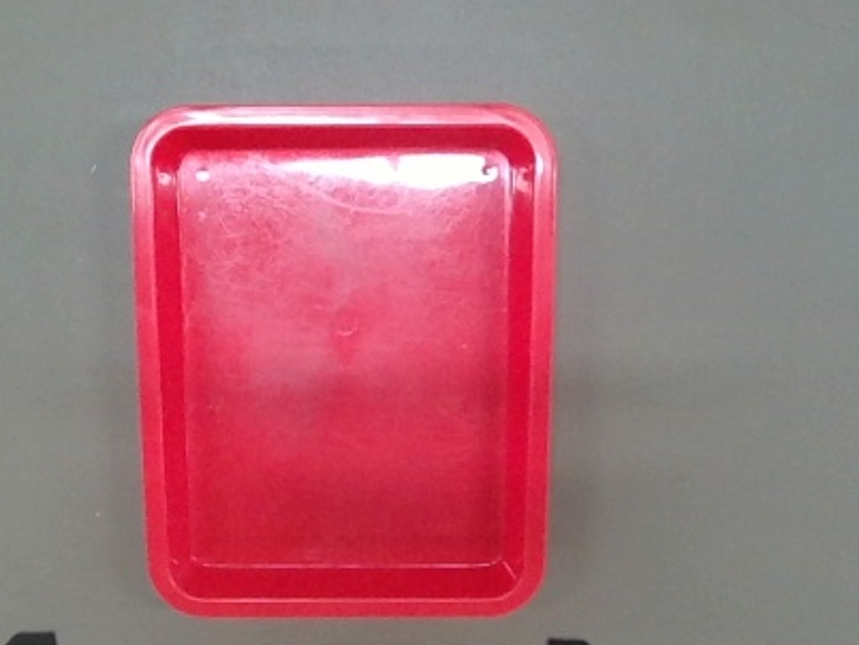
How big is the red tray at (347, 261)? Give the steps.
Physical size ≈ 32.9 cm
Edges: (342, 107), (342, 614)
Size in the image = 614 - 107 = 507 px
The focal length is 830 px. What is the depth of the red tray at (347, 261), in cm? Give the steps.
Depth = focal length * physical size / size in the image = 830 * 32.9 / 507 = 53.9 cm
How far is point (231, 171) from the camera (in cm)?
54.0
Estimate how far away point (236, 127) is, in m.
0.513
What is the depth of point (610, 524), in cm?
57.2
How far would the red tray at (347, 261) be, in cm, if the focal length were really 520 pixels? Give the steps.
Depth = focal length * physical size / size in the image = 520 * 32.9 / 507 = 33.7 cm
